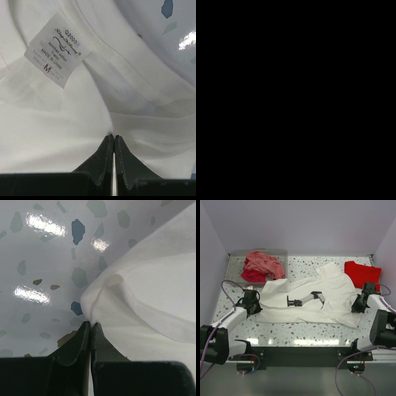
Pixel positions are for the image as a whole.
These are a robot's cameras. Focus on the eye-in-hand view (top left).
Q: What's the z-distance of the size label at (56, 50) from the camera? Answer in inches.
A: 5.0 in
Q: How wide do my fingers need to spread to hold the size label at (56, 50)? Answer in inches.
A: 1.2 in
